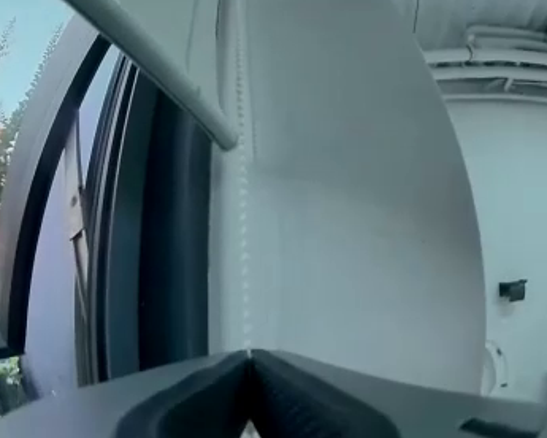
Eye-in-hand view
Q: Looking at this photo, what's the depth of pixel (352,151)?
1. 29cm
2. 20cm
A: 2.
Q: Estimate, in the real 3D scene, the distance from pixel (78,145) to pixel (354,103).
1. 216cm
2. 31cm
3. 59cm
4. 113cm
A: 2.
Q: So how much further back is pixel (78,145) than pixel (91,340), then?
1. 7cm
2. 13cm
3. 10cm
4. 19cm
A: 3.
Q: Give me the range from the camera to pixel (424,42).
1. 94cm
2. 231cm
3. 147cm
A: 3.
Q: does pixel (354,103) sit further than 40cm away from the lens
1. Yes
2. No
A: 2.
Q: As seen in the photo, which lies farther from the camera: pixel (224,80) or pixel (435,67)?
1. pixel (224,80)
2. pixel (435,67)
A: 2.
